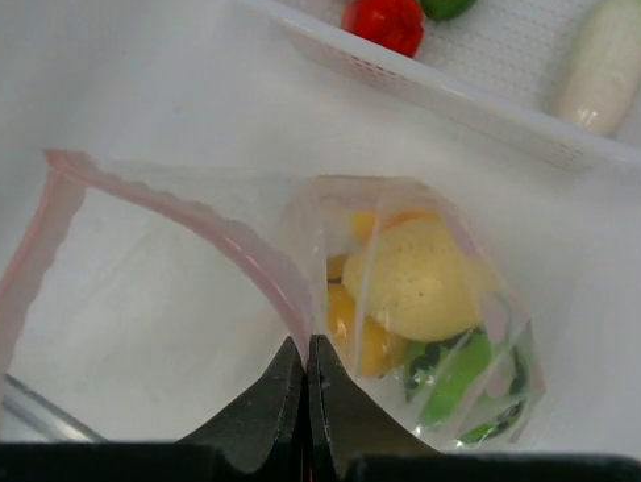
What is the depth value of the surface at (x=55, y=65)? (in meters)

0.506 meters.

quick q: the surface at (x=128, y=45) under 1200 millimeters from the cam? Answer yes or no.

Yes.

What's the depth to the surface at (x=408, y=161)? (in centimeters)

44.1 centimeters.

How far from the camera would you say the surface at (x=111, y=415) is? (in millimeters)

407 millimeters.

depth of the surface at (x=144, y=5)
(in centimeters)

51.4 centimeters.

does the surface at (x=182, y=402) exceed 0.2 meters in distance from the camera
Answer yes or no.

Yes.

